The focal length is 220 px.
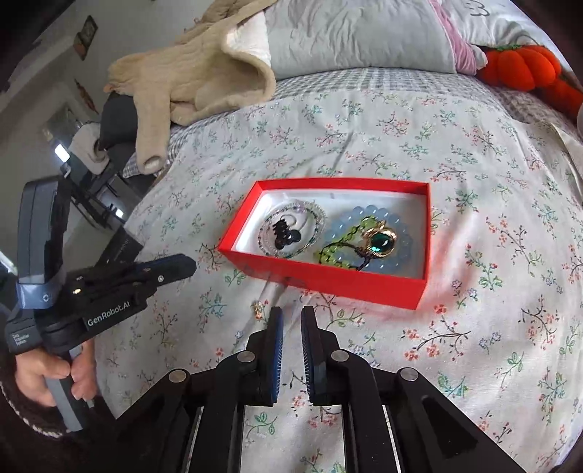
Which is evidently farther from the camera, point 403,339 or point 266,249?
point 266,249

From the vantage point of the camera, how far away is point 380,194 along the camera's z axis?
18.4 centimetres

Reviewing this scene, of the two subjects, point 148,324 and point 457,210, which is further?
point 148,324

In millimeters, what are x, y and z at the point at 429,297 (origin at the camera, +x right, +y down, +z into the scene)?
(117, 35, 164)

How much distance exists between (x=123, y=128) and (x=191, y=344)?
1.245 m

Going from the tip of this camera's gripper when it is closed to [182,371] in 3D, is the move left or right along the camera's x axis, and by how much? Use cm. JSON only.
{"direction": "left", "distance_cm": 4.1}

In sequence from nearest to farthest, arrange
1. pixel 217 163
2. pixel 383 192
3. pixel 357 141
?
pixel 383 192
pixel 357 141
pixel 217 163

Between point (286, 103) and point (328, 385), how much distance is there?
504mm

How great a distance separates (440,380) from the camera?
0.408 ft

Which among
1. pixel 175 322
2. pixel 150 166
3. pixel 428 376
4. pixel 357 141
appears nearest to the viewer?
pixel 428 376

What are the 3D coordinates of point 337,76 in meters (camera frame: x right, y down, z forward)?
(0.122, -0.489, 0.457)

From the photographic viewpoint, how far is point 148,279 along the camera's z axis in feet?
0.462

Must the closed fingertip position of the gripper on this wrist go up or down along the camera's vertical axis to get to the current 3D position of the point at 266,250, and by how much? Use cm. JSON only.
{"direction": "up", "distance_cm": 4.2}

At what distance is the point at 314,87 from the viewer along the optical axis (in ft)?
1.356

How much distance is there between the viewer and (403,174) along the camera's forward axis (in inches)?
9.31

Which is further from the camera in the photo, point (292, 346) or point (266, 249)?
point (266, 249)

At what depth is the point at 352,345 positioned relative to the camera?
16.9cm

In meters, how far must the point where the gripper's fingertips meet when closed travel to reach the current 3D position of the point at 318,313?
0.064

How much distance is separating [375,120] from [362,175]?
161mm

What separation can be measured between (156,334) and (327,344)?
0.261 meters

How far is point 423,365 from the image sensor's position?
0.451 ft

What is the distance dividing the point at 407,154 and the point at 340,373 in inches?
12.18

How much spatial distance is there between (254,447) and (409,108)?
49.9 cm

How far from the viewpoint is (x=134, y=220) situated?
46.9 centimetres

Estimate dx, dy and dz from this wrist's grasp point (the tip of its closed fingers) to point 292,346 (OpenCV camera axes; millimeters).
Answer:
(-1, 42, 54)

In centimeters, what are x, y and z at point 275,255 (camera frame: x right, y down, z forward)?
(-1.5, -0.1, 20.0)

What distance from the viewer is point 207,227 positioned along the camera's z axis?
31.5cm
